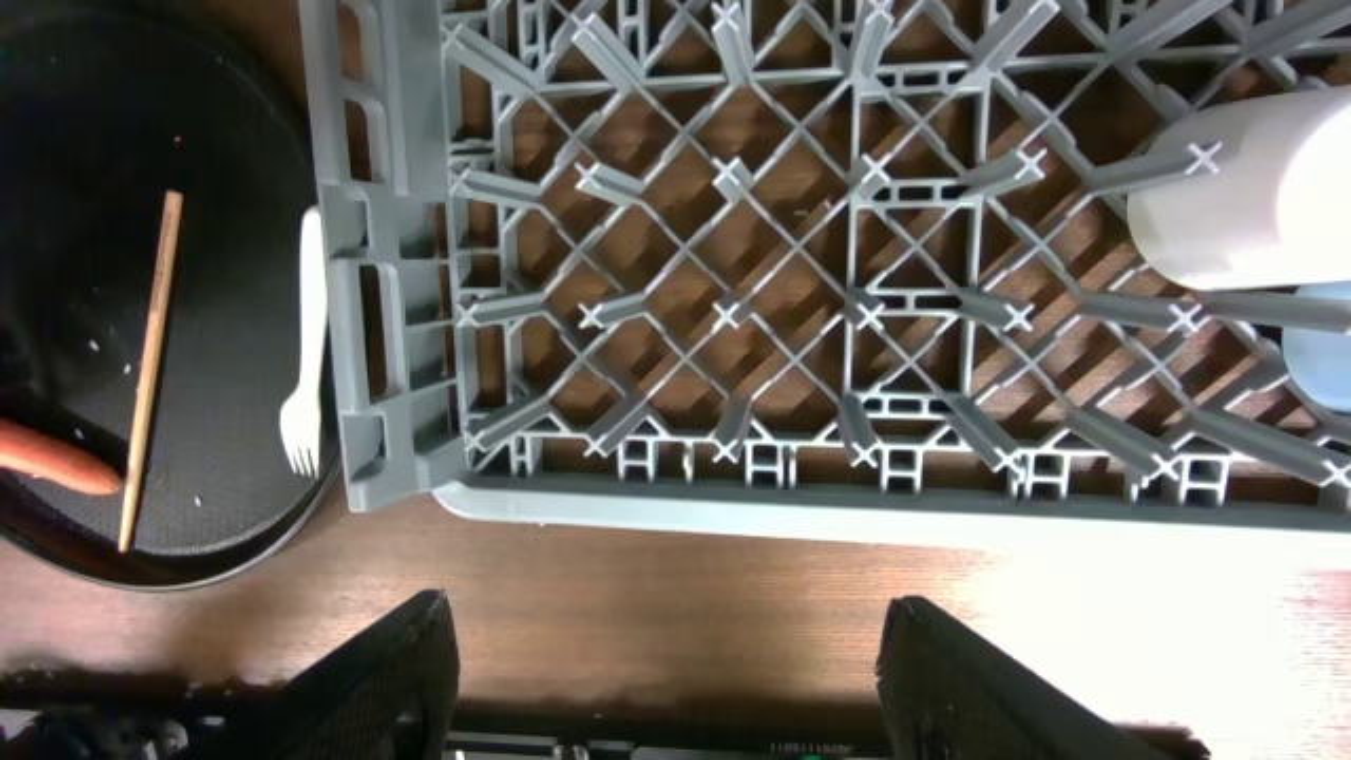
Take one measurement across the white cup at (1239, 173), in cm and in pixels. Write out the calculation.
Physical span ≈ 6.6 cm
Opposite edges: (1239, 102), (1239, 288)
Span in the image = 288 − 102 = 186 px
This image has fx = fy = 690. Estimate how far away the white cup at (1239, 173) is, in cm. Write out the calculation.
Depth = focal length × physical span / span in the image = 690 × 6.6 / 186 = 24.5 cm
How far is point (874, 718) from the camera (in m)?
0.385
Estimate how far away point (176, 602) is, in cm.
45.8
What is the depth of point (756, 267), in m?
0.351
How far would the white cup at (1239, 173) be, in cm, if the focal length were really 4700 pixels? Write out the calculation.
Depth = focal length × physical span / span in the image = 4700 × 6.6 / 186 = 166.8 cm
